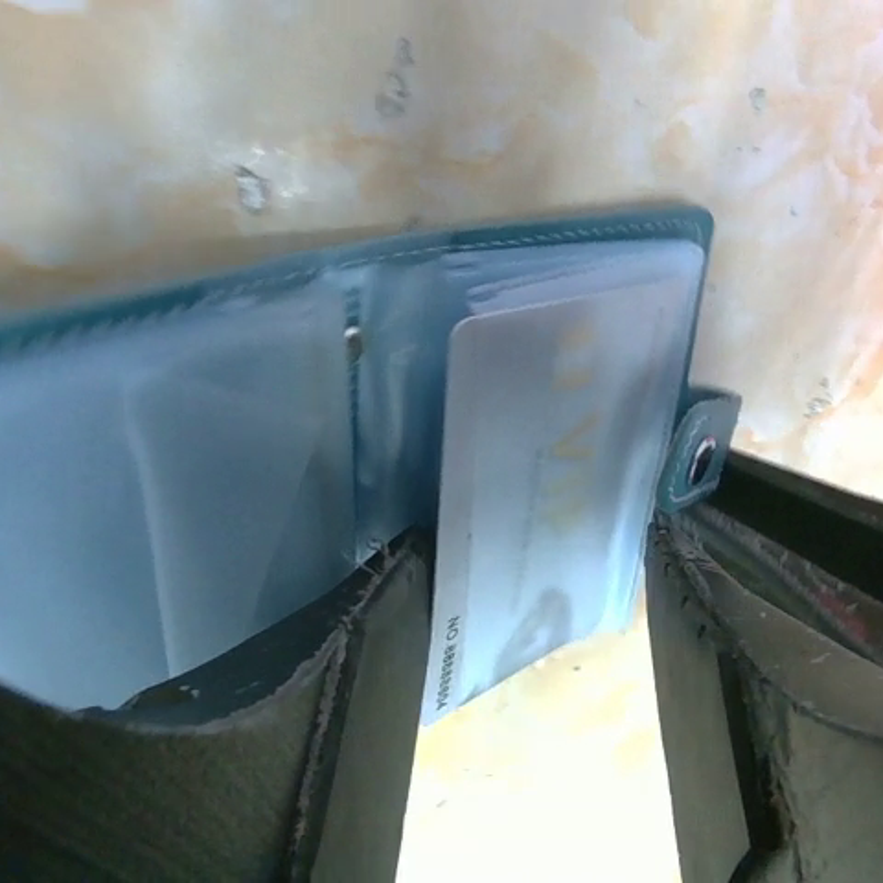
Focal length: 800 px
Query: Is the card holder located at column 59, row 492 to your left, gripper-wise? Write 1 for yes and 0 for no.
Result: 1
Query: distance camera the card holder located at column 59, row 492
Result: 10.1 cm
